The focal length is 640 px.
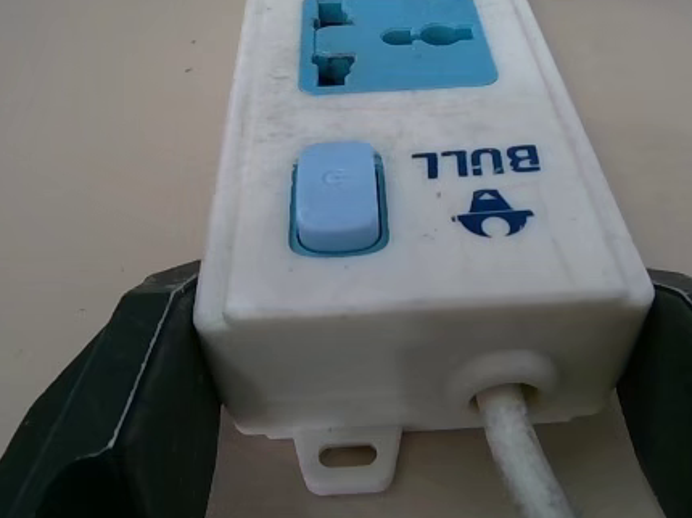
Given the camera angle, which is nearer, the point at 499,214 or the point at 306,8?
the point at 499,214

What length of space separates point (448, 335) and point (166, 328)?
0.03m

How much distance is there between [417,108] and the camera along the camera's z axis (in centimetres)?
9.5

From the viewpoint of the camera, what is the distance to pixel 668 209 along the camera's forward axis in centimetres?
13.4

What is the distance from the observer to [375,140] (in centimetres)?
9.1

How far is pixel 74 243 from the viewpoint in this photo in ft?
0.43

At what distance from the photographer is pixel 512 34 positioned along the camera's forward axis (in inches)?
4.21

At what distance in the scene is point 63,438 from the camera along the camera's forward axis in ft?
0.20

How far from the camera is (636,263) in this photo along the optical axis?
75 mm

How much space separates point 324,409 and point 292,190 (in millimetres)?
30

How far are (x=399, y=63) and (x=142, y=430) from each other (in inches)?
2.74

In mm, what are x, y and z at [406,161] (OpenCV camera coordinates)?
(8, -14, 88)

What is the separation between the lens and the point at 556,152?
8.7cm

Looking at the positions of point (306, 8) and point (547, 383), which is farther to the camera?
point (306, 8)

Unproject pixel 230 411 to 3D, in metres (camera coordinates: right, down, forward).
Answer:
(-0.015, 0.020, 0.087)

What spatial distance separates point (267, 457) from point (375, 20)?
77 mm

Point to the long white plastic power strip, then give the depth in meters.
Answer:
(403, 90), 0.098 meters
